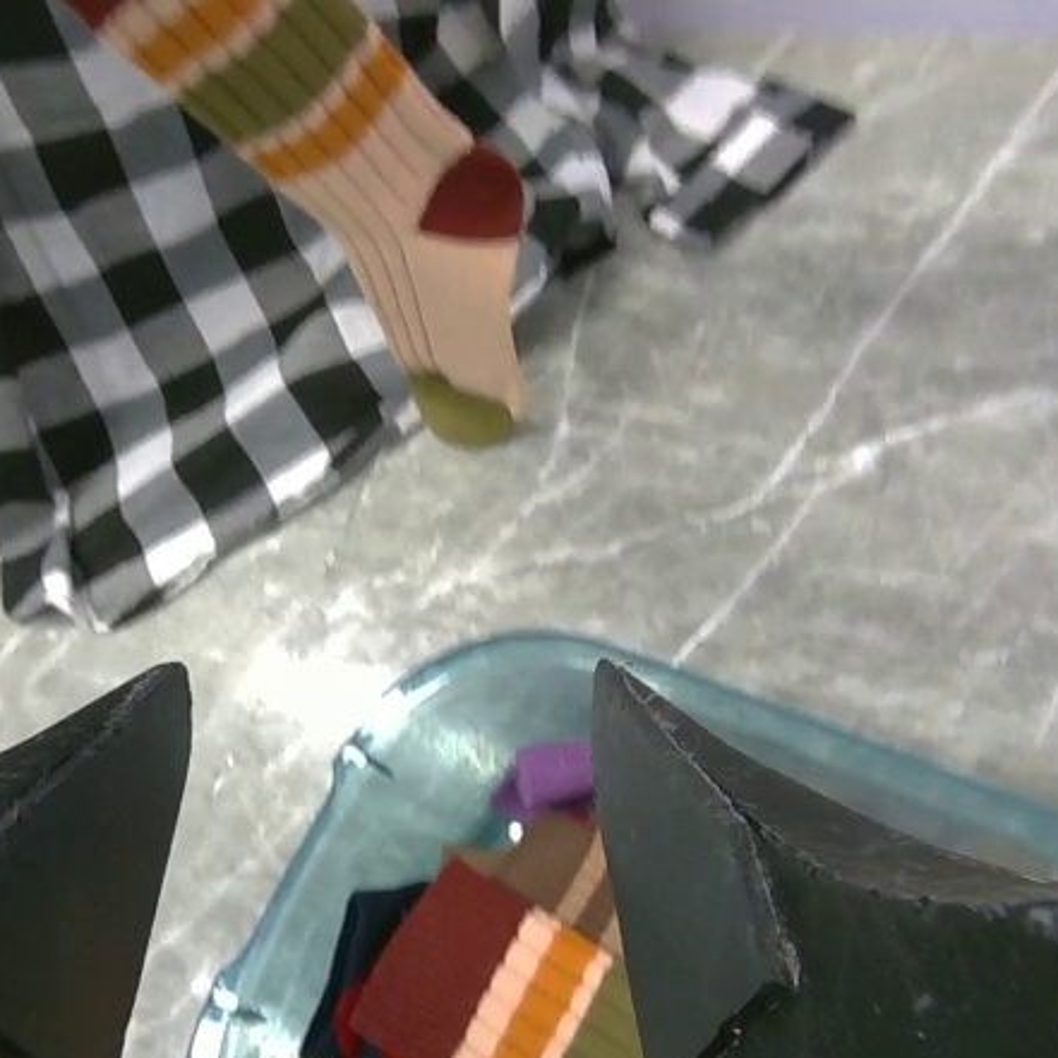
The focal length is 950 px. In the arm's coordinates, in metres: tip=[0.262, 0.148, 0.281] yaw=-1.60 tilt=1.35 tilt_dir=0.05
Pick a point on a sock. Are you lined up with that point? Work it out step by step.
Sock: at (488, 996)
Spot straight below the gripper: (634, 905)
Error right in the picture ≈ -0.046 m
Error up in the picture ≈ -0.035 m
Picture right, in the arm's axes = (cos(yaw), sin(yaw)) = (cos(-1.60), sin(-1.60)) = (-0.029, -1.000)
Picture up, in the arm's axes = (-sin(yaw), cos(yaw)) = (1.000, -0.029)
Move = error right × picture right + error up × picture up = -0.046 × (-0.029, -1.000) + (-0.035) × (1.000, -0.029) = (-0.034, 0.047) m
Target = tip + move = (0.262, 0.148) + (-0.034, 0.047) = (0.228, 0.195) m
Distance to move = √((-0.034)² + 0.047²) = 0.058 m
Lined up (within 0.02 m)? 0.058 ≥ 0.02, so no
